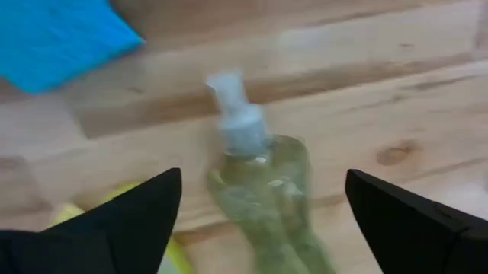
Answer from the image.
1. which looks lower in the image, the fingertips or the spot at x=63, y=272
In the image, the spot at x=63, y=272 appears lower than the fingertips.
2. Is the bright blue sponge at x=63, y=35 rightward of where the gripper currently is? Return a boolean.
false
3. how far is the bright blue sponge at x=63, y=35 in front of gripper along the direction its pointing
To be level with the bright blue sponge at x=63, y=35, the gripper must still advance 3.3cm.
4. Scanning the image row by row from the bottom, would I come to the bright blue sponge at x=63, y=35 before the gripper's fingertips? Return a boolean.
False.
